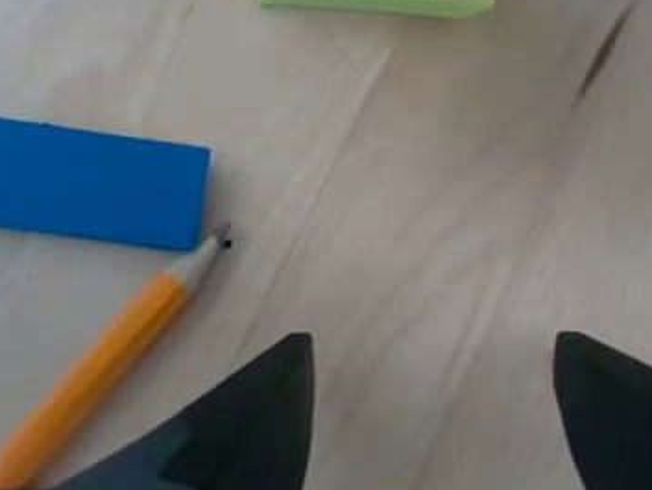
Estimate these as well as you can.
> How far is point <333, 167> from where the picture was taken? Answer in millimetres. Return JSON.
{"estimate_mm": 127}
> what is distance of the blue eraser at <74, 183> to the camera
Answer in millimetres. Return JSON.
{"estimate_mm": 119}
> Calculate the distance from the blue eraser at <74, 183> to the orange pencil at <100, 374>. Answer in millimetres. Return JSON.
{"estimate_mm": 37}
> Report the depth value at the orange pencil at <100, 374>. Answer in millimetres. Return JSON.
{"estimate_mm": 112}
